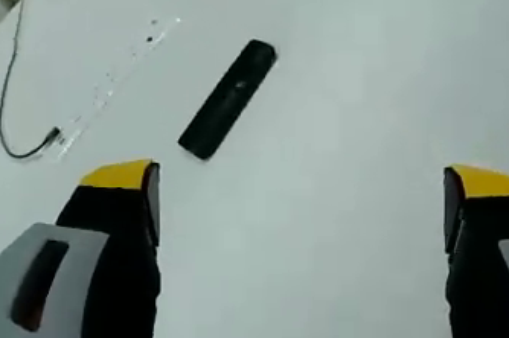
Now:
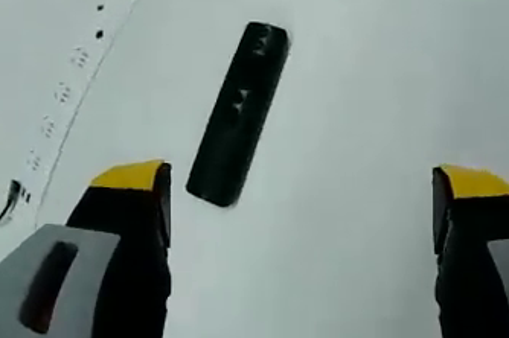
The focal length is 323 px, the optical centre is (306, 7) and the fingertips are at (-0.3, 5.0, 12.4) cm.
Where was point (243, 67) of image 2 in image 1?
[239, 69]
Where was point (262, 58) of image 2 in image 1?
[255, 65]
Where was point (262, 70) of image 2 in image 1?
[253, 73]
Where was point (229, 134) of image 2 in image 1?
[223, 106]
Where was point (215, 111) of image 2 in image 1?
[214, 93]
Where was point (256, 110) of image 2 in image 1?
[244, 97]
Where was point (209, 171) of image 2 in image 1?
[200, 130]
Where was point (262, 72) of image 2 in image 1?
[252, 74]
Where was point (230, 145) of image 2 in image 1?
[222, 114]
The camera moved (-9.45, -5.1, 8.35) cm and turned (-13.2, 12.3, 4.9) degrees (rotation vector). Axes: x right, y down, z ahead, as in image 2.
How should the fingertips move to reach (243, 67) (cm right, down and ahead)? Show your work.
In image 1: (239, 69)
Lens distortion: small
Corrected for the turn = (239, 69) rotated by (13.2, -12.3, -4.9) degrees = (167, 4)
Disparity in x = 167 - 243 = -76 px
Pixels from centre = 167 - 306 = -139 px
Depth = (focal length * move right - pixels from centre * move ahead) / disparity = (323 * (-9.45) - (-139) * 8.35) / (-76) = (-3052.35 - (-1160.65)) / (-76) = -1891.7 / (-76) = 24.9 cm
Right of the camera ≈ -5.0 cm
Down from the camera ≈ 4.8 cm
Offset = (right, down, depth) - fingertips = (-5.0, 4.8, 24.9) - (-0.3, 5.0, 12.4) = (-4.7, -0.2, 12.5) cm
Would the fingertips close on that exact spot? no
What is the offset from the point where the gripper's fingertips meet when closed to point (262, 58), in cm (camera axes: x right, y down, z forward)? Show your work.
In image 1: (255, 65)
Lens distortion: small
Corrected for the turn = (255, 65) rotated by (13.2, -12.3, -4.9) degrees = (184, -2)
Disparity in x = 184 - 262 = -78 px
Pixels from centre = 184 - 306 = -122 px
Depth = (focal length * move right - pixels from centre * move ahead) / disparity = (323 * (-9.45) - (-122) * 8.35) / (-78) = (-3052.35 - (-1018.7)) / (-78) = -2033.65 / (-78) = 26.1 cm
Right of the camera = (x - centre x) * depth / focal length = (262 - 306) * 26.1 / 323 = -3.6 cm
Down from the camera = (y - centre y) * depth / focal length = (58 - 7) * 26.1 / 323 = 4.1 cm
Offset = (right, down, depth) - fingertips = (-3.6, 4.1, 26.1) - (-0.3, 5.0, 12.4) = (-3.3, -0.9, 13.7) cm
Would the fingertips close on that exact spot? no
